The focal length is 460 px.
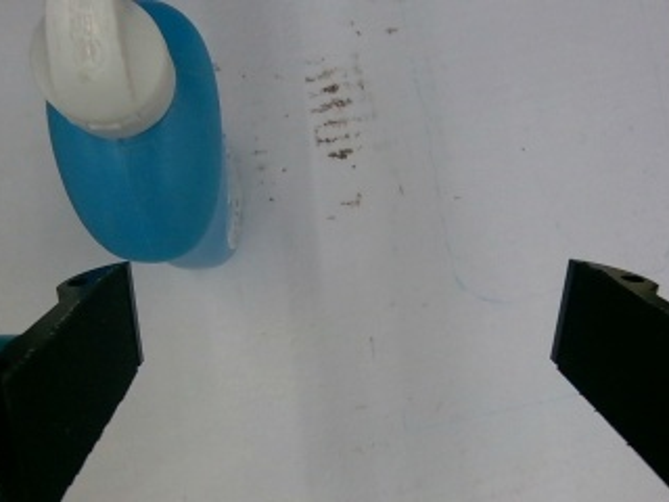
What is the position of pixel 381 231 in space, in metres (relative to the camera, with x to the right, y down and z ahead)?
(0.031, -0.013, 0.309)

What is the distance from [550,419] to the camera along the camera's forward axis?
0.320 meters

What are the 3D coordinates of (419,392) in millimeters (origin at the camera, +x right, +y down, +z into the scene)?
(55, 94, 307)

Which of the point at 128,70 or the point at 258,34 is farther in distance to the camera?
the point at 258,34

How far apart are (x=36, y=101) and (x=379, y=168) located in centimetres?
22.9

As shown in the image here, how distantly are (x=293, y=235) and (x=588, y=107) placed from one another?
0.755ft

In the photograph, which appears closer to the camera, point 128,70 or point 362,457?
point 128,70

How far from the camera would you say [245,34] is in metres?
0.302

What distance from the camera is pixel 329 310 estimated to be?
301 mm

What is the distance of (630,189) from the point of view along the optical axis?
13.36 inches

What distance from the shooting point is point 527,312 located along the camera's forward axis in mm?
322

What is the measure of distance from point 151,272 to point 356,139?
16.2 centimetres

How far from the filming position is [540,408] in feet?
1.049

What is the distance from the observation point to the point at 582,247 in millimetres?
331

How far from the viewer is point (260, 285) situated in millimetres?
294

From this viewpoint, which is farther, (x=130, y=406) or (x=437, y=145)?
(x=437, y=145)

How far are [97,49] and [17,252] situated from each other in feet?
0.787

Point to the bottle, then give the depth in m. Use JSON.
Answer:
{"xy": [145, 178], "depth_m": 0.127}
